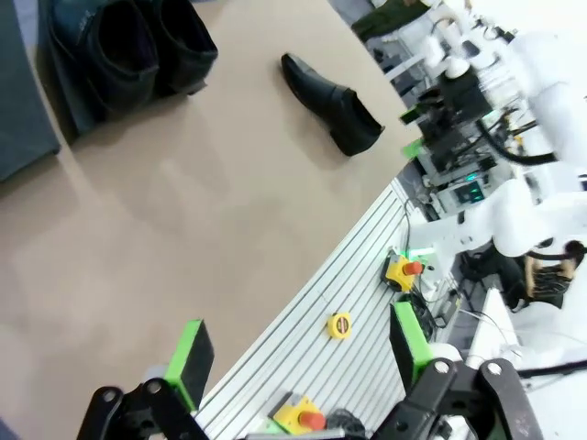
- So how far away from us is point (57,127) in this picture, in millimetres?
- 369 millimeters
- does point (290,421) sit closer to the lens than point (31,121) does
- no
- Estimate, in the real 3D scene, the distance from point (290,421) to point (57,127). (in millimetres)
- 630 millimeters
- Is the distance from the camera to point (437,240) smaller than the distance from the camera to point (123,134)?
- no
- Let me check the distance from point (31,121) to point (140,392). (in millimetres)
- 362 millimeters
